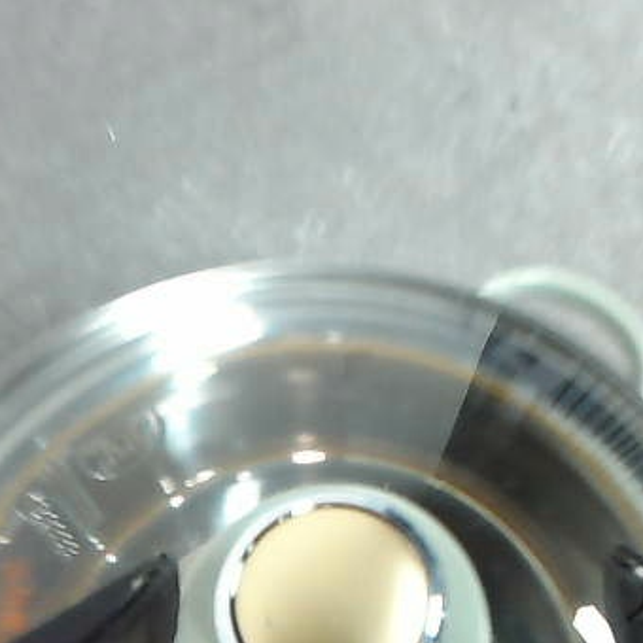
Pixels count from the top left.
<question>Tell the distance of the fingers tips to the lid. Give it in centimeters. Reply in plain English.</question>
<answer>The lid is located 4.7 centimetres from the end effector's fingertips.</answer>
